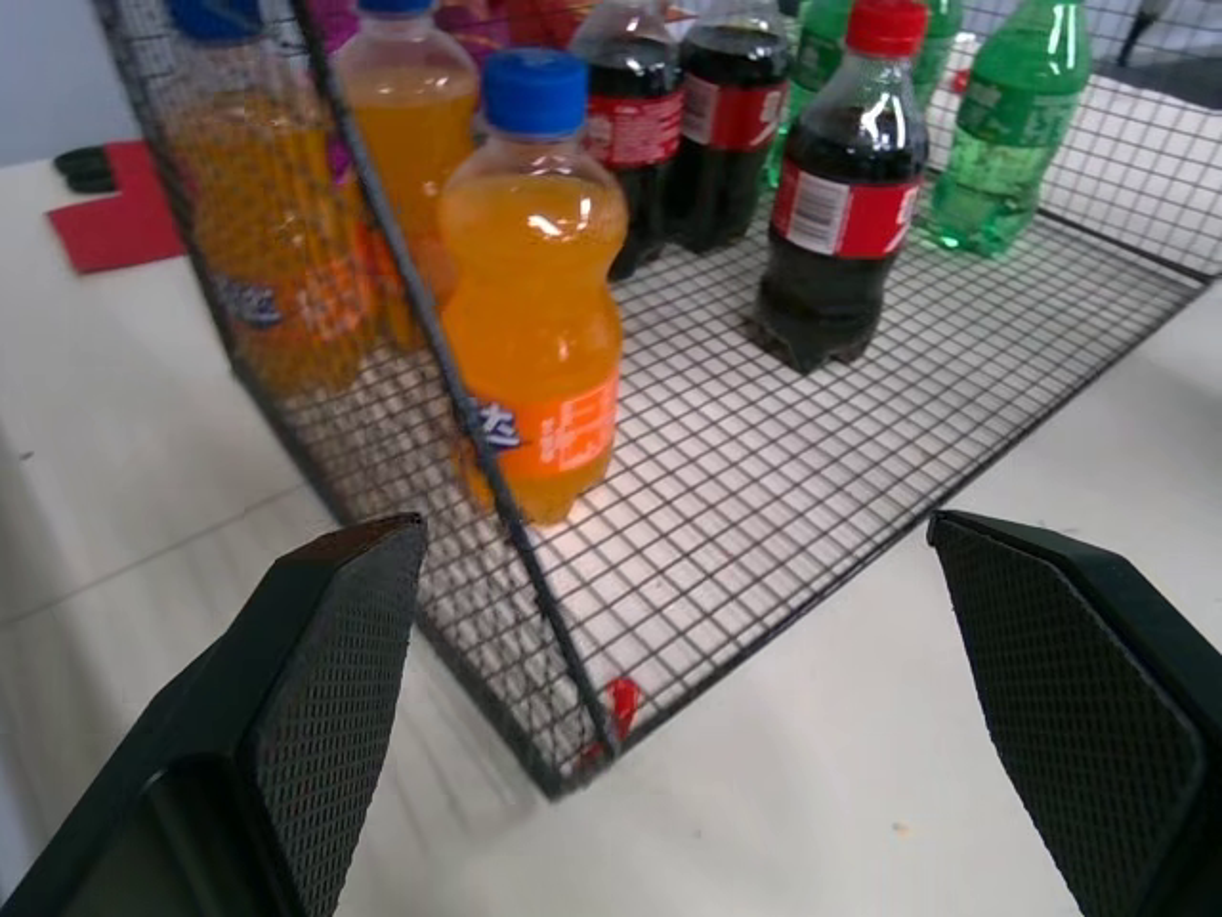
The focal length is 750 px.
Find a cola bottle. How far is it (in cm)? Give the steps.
Position in the image: (860, 142)
Opposite edges: (784, 169), (914, 198)
Size in pixels = √((914 - 784)² + (198 - 169)²) = 133 px
Real size ≈ 5.3 cm
Distance = focal length × real size / size in pixels = 750 × 5.3 / 133 = 29.9 cm
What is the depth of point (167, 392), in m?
0.326
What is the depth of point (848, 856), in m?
0.205
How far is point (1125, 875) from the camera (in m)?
0.066
